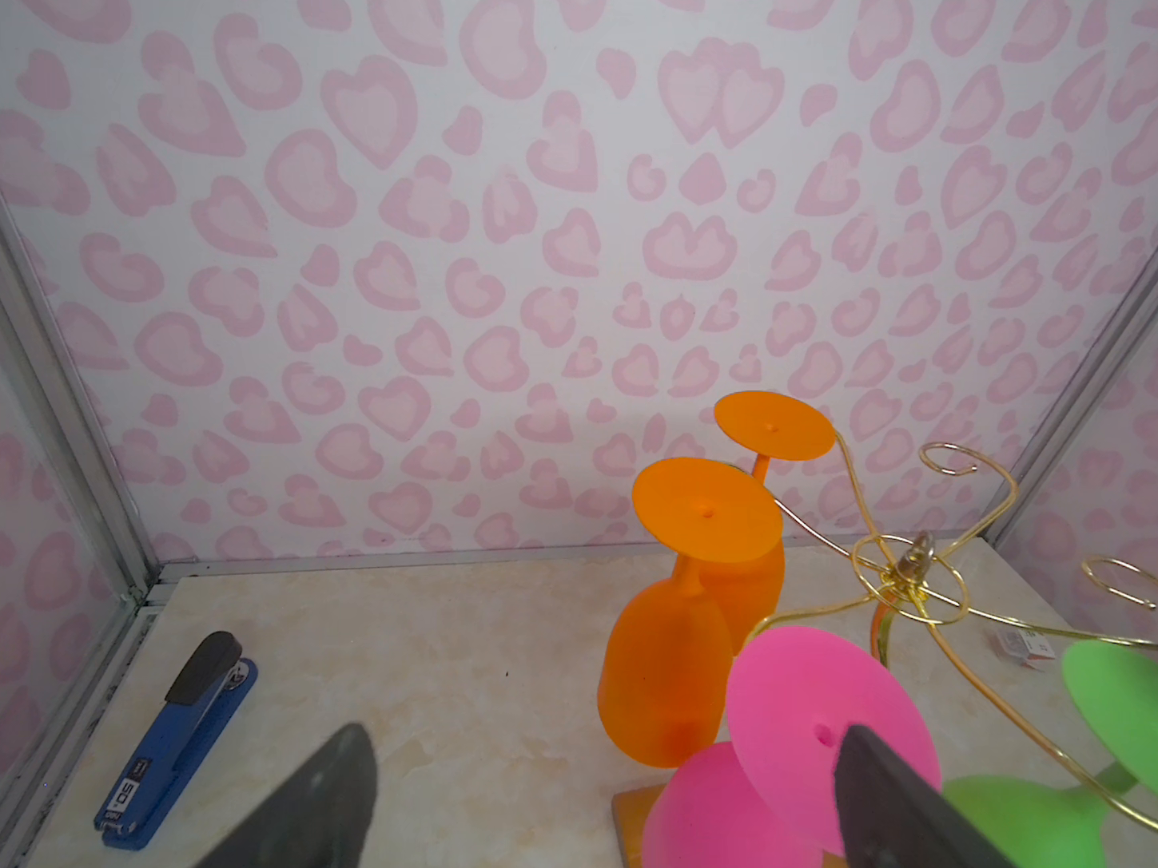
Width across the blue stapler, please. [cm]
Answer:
5.1cm
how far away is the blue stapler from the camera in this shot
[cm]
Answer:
43.5cm
